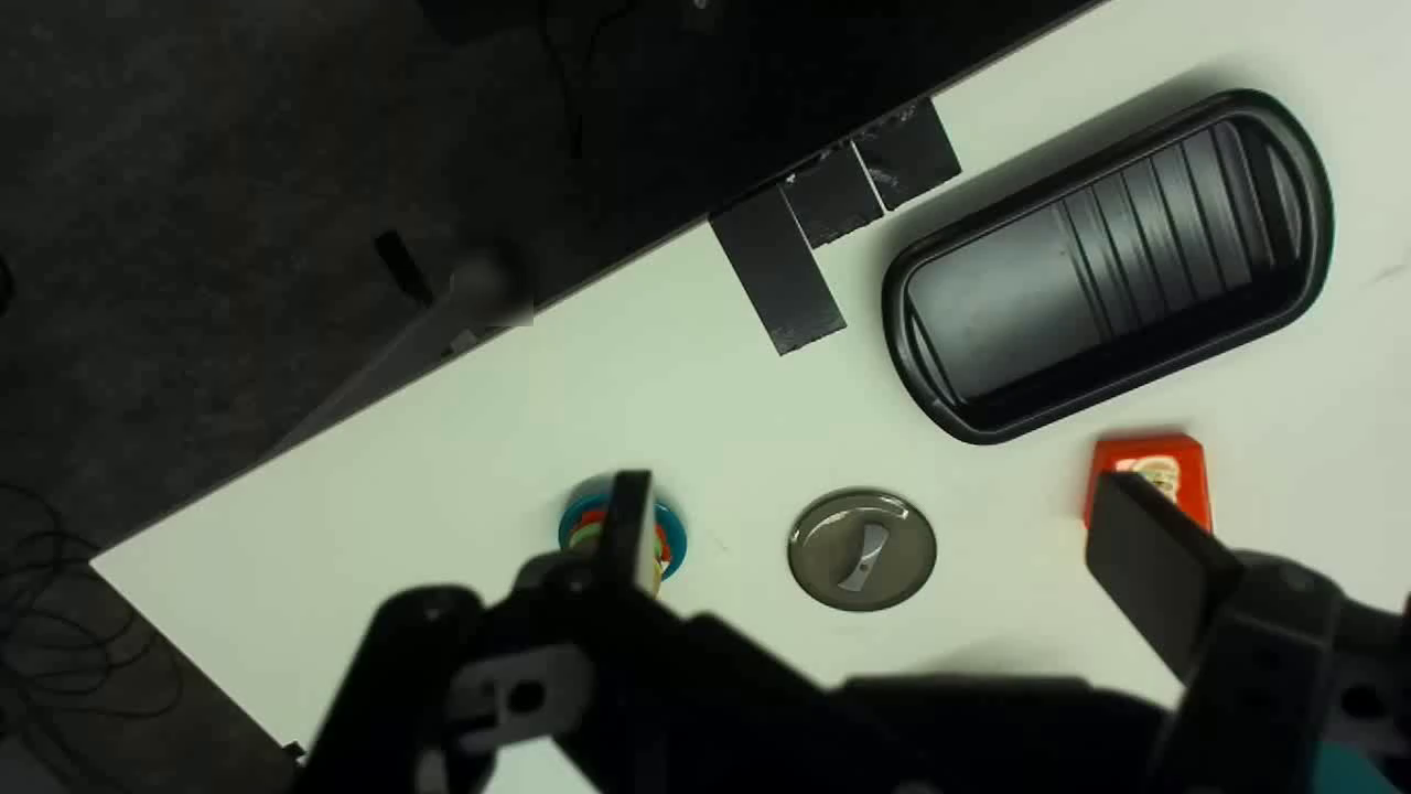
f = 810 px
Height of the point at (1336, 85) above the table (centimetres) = 0.0
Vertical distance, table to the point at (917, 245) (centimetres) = 2.4
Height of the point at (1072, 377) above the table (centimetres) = 1.8
